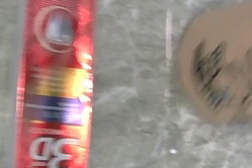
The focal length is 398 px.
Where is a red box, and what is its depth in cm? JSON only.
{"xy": [54, 93], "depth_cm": 29.6}
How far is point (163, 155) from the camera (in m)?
0.380
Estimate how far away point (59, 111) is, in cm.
29.8
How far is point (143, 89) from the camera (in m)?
0.373
